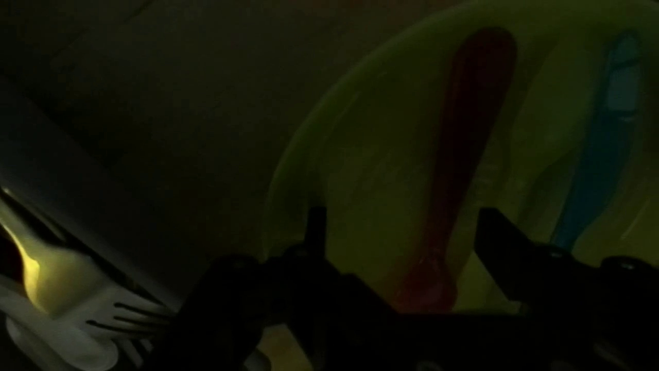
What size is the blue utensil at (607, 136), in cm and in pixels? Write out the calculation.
Real span ≈ 8.6 cm
Edge pixels: (578, 237), (637, 38)
Apparent span = √((637 − 578)² + (237 − 38)²) = 208 px
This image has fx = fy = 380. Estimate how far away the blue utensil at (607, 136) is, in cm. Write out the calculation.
Distance from the camera = focal length × real span / apparent span = 380 × 8.6 / 208 = 15.7 cm
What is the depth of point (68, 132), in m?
0.132
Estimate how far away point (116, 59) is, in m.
0.121
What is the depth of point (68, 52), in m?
0.119
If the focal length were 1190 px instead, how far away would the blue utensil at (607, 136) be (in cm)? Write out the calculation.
Distance from the camera = focal length × real span / apparent span = 1190 × 8.6 / 208 = 49.2 cm
